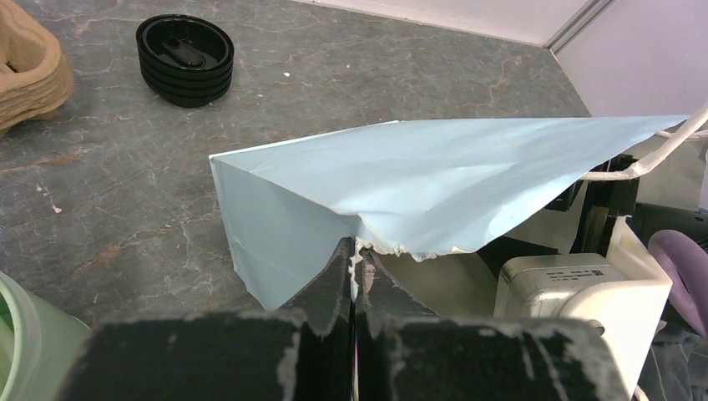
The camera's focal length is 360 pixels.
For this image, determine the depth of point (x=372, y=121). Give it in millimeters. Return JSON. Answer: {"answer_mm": 488}
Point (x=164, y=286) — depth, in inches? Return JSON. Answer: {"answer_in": 12.1}
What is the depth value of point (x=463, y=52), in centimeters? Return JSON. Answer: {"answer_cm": 65.8}
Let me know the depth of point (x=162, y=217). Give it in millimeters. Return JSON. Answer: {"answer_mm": 331}
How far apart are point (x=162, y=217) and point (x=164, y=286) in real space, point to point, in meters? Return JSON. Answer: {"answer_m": 0.064}
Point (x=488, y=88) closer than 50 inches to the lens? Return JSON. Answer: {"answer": true}
